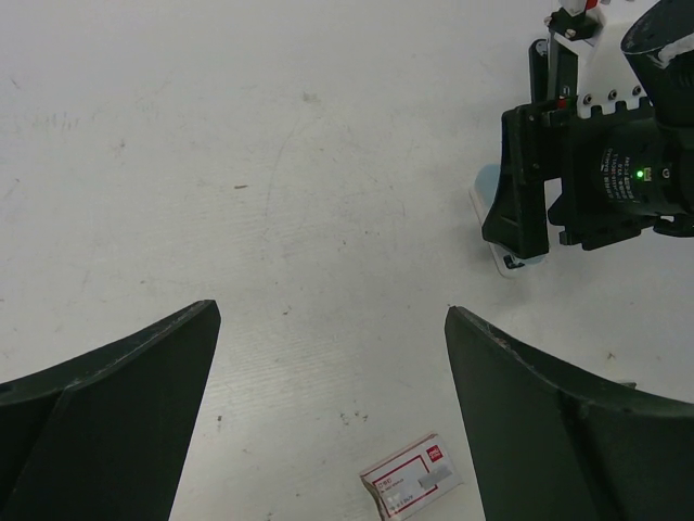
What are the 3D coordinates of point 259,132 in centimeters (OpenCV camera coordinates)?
(-8.6, -13.4, 43.1)

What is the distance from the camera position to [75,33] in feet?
1.494

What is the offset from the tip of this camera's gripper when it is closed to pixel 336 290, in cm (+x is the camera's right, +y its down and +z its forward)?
(-0.2, 0.5, 22.8)

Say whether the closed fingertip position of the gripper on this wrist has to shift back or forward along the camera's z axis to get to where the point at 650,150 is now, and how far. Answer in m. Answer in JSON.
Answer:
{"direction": "forward", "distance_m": 0.073}

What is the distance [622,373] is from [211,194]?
1.333 ft

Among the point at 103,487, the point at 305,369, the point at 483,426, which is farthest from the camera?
the point at 305,369

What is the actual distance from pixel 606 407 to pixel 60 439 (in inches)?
3.39

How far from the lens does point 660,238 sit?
16.98 inches

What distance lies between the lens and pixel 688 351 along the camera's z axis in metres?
0.389

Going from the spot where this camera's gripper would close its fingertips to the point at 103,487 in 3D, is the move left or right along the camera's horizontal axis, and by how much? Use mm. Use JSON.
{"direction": "left", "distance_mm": 42}

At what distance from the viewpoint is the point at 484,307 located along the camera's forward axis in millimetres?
385

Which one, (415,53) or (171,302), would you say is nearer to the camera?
(171,302)

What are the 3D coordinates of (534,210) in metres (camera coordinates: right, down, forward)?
(0.127, -0.037, 0.285)

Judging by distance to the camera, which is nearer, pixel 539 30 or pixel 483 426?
pixel 483 426

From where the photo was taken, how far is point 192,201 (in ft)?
1.296

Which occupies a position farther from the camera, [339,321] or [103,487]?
[339,321]

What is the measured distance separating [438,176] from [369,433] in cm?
25.5

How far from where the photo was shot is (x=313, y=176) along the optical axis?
41.8cm

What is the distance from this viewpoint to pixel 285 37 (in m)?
0.482

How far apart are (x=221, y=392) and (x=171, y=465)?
235 millimetres

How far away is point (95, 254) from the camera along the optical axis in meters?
0.367

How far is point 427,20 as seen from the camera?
0.515 m

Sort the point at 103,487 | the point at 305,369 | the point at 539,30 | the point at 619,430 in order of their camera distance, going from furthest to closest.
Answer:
1. the point at 539,30
2. the point at 305,369
3. the point at 103,487
4. the point at 619,430

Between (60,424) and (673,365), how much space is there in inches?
18.53

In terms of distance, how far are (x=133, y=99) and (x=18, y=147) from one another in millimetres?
114

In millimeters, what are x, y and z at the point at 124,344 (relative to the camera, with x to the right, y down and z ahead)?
(-53, 19, 102)

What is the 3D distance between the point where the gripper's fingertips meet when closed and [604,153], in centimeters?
20.6
